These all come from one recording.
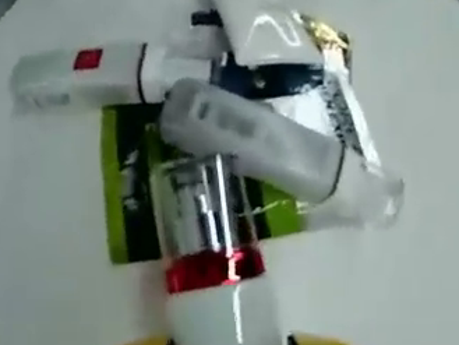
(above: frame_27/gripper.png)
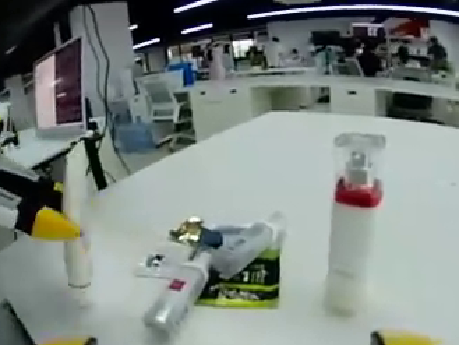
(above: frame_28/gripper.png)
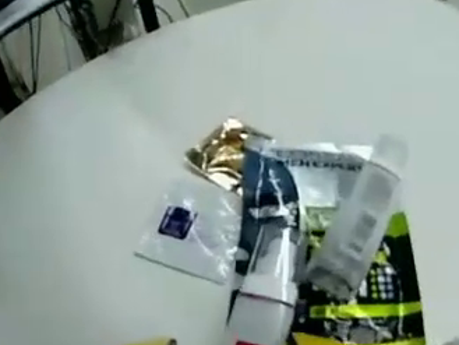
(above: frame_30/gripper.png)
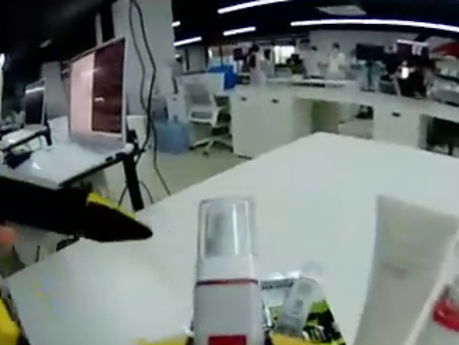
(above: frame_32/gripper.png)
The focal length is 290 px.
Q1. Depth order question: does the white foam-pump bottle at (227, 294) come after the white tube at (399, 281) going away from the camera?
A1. No

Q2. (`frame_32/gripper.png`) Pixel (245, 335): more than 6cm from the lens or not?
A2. Yes

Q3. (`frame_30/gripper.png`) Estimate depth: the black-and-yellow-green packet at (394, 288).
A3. 14.5cm

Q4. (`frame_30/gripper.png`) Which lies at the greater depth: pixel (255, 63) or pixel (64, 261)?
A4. Pixel (255, 63)

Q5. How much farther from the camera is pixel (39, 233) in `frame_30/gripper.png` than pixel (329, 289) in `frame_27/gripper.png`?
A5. 6.0cm

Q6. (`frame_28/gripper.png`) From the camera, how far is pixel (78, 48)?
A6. 58.0cm

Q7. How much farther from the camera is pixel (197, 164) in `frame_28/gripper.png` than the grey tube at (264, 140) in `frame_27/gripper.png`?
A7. 59.3cm

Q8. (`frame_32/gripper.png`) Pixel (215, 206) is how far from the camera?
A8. 13.8cm

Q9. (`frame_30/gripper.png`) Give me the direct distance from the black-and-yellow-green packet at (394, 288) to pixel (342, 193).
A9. 7.3cm

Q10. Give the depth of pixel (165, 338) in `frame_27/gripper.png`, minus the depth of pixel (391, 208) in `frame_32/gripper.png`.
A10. -7.4cm

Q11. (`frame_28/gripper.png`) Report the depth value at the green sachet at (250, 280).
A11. 30.9cm

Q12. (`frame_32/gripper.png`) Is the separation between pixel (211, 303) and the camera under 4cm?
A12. No

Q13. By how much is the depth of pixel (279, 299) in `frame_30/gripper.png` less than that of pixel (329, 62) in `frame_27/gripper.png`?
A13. 6.3cm

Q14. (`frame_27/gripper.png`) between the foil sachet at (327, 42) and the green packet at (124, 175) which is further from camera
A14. The foil sachet

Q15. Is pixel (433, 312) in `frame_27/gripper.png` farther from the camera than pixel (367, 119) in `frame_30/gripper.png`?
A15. No

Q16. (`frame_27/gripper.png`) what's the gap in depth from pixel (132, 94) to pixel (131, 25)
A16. 4.3cm

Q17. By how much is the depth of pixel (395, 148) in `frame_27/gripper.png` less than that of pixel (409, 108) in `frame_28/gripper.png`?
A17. 247.8cm

